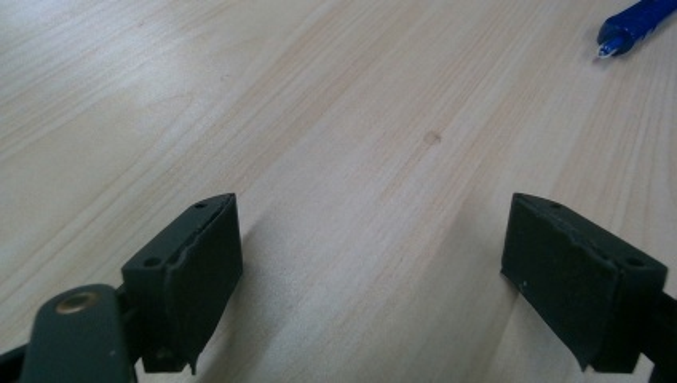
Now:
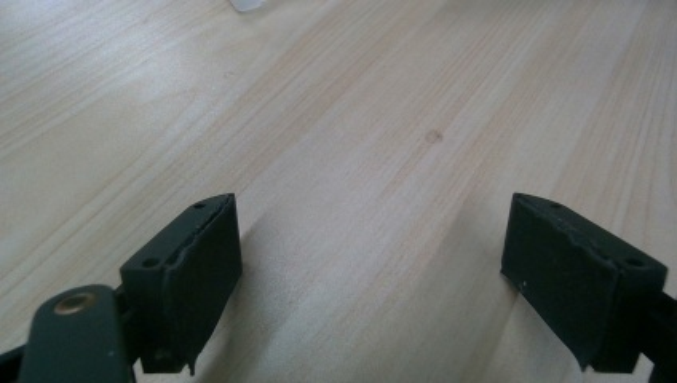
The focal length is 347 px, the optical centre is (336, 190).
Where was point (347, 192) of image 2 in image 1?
[346, 194]
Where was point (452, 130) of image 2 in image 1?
[451, 130]
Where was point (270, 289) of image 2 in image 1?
[270, 293]
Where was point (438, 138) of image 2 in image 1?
[436, 139]
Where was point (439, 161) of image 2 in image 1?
[438, 163]
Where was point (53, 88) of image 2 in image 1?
[49, 93]
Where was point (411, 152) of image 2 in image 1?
[409, 153]
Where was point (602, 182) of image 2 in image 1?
[601, 182]
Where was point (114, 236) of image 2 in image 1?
[112, 242]
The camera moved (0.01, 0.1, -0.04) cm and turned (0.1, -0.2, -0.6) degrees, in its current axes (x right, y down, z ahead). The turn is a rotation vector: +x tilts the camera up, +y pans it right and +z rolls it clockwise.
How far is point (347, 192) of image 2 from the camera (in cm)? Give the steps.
Match in image 1: (346, 194)
Lens distortion: small
With the camera's turn undone = (346, 194) rotated by (-0.1, 0.2, 0.6) degrees = (347, 195)
Disparity in y = 195 - 192 = 3 px, too small to triangulate
Estimated depth ≈ 11.4 cm
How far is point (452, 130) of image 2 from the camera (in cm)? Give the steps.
Match in image 1: (451, 130)
Lens distortion: small
With the camera's turn undone = (451, 130) rotated by (-0.1, 0.2, 0.6) degrees = (453, 132)
Disparity in y = 132 - 130 = 2 px, too small to triangulate
Estimated depth ≈ 12.6 cm
